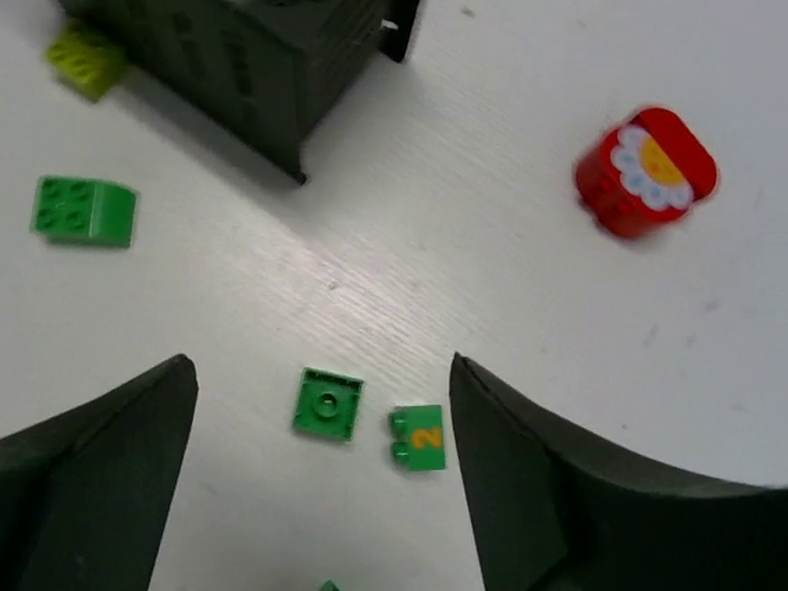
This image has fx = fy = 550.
how wide is the small green lego at 75,210, more than 20 millimetres?
=> Yep
Give me the depth of the small green lego at 75,210. (Unit: millimetres) Leave out the unit.
=> 292
Along its longest axis, how long is the small green lego at 75,210? (Unit: millimetres) Leave out the unit.
=> 51
distance camera the red lego at 651,168
(Unit: millimetres) Leave out the unit.
=> 297
Checking: how far is the yellow-green lego at 85,57 from my camera right now? (Unit: millimetres) Leave out the unit.
=> 307
